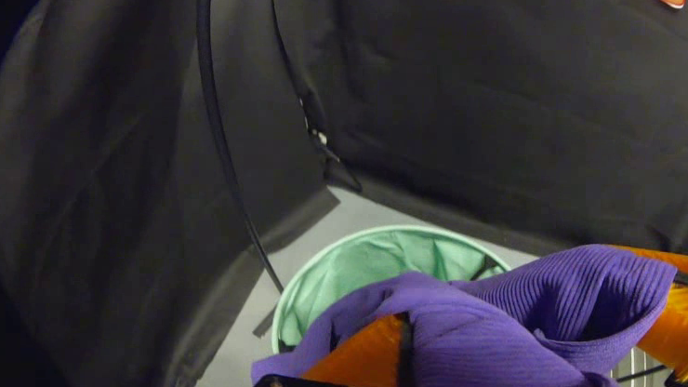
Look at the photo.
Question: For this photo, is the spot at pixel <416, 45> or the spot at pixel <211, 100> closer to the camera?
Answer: The spot at pixel <211, 100>.

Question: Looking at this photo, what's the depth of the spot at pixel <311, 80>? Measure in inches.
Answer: 33.1 inches.

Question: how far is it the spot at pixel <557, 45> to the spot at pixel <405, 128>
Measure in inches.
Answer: 19.3 inches.

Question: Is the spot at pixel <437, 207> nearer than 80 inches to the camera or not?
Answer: Yep.

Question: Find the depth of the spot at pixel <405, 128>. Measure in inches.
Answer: 32.3 inches.

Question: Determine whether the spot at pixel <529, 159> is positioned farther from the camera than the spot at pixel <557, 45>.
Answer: Yep.

